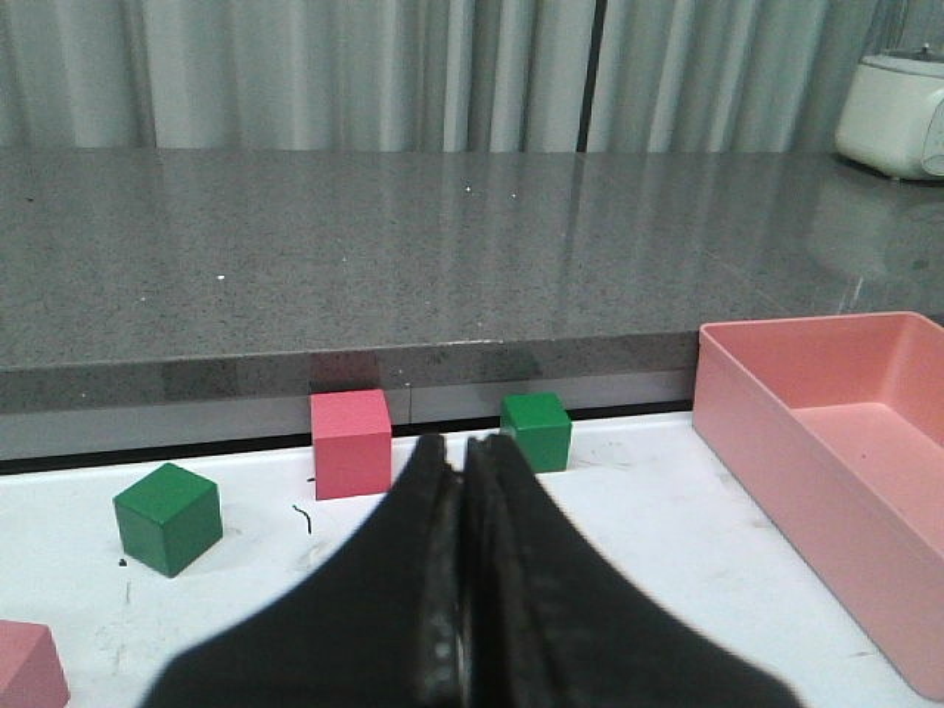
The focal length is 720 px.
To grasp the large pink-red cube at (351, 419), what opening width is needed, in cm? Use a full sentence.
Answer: The physical width of the large pink-red cube at (351, 419) comes out to 5.7 cm.
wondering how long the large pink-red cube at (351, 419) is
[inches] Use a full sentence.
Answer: The overall length of the large pink-red cube at (351, 419) works out to 3.2 in.
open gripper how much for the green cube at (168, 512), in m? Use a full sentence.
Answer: The green cube at (168, 512) is approximately 0.074 m in width.
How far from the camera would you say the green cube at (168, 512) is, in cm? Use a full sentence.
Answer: The z-distance from the camera to the green cube at (168, 512) is 47.7 cm.
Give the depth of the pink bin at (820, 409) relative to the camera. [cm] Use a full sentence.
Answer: The depth of the pink bin at (820, 409) is 71.8 cm.
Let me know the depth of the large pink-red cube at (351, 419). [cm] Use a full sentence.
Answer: The large pink-red cube at (351, 419) has a depth from the camera of 56.3 cm.
